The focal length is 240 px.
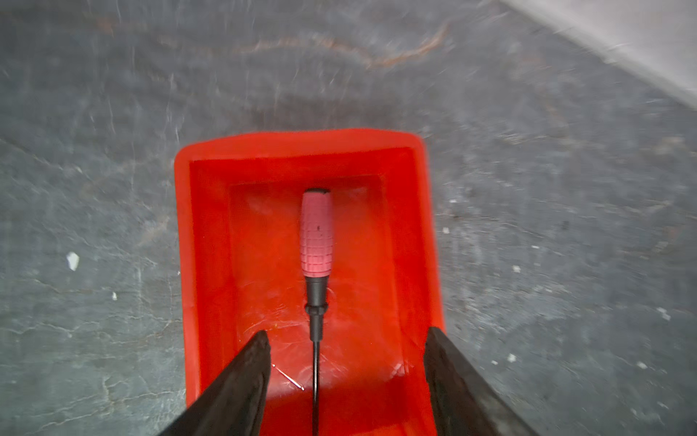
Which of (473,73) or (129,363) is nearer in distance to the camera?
(129,363)

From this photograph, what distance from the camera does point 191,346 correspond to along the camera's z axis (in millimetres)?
114

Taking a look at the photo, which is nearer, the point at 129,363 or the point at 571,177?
the point at 129,363

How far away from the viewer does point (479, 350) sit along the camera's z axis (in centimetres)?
20.2

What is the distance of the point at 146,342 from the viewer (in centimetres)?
16.4

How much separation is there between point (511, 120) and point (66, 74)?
13.97 inches

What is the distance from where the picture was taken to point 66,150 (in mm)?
167

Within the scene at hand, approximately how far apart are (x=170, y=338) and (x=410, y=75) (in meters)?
0.264

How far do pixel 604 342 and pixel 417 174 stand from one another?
0.248 metres

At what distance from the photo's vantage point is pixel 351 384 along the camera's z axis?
0.178 m

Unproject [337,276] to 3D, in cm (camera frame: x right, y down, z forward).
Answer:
(-0.8, 4.8, 18.4)

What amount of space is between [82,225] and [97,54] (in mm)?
115

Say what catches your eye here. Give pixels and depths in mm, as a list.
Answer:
- red bin [415,245]: 149 mm
- screwdriver [317,233]: 161 mm

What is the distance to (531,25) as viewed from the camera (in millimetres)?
240

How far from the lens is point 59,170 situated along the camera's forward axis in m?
0.165

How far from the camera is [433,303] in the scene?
0.135m

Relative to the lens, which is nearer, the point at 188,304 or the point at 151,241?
the point at 188,304

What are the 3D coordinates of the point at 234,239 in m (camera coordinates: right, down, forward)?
(-0.080, 0.021, 0.172)
